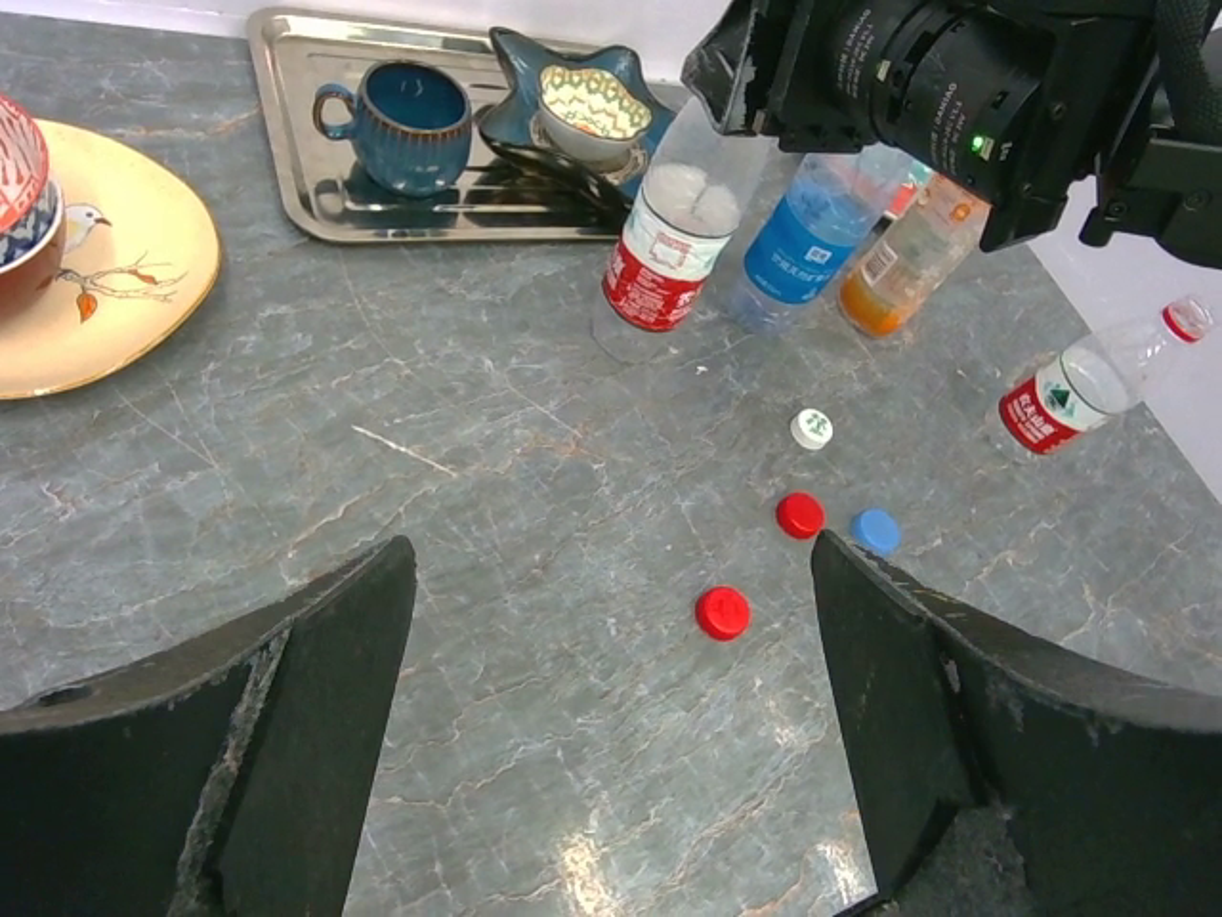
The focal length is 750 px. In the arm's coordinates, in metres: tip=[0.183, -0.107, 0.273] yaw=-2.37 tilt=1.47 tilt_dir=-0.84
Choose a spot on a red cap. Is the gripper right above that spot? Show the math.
Red cap: at (722, 612)
Where the gripper would land: (438, 789)
Offset right in the picture ≈ 0.153 m
Offset up in the picture ≈ 0.106 m
Picture right, in the arm's axes = (cos(yaw), sin(yaw)) = (cos(-2.37), sin(-2.37)) = (-0.717, -0.697)
Picture up, in the arm's axes = (-sin(yaw), cos(yaw)) = (0.697, -0.717)
Move = offset right × picture right + offset up × picture up = 0.153 × (-0.717, -0.697) + 0.106 × (0.697, -0.717) = (-0.036, -0.183) m
Target = tip + move = (0.183, -0.107) + (-0.036, -0.183) = (0.147, -0.290) m
Length of the move = √((-0.036)² + (-0.183)²) = 0.187 m
Lined up (within 0.02 m)? 0.187 ≥ 0.02, so no
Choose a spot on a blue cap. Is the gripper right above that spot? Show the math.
Blue cap: at (871, 526)
Where the gripper would land: (438, 789)
Offset right in the picture ≈ 0.274 m
Offset up in the picture ≈ 0.184 m
Picture right, in the arm's axes = (cos(yaw), sin(yaw)) = (cos(-2.37), sin(-2.37)) = (-0.717, -0.697)
Picture up, in the arm's axes = (-sin(yaw), cos(yaw)) = (0.697, -0.717)
Move = offset right × picture right + offset up × picture up = 0.274 × (-0.717, -0.697) + 0.184 × (0.697, -0.717) = (-0.068, -0.323) m
Target = tip + move = (0.183, -0.107) + (-0.068, -0.323) = (0.115, -0.430) m
Length of the move = √((-0.068)² + (-0.323)²) = 0.330 m
Lined up (within 0.02 m)? 0.330 ≥ 0.02, so no
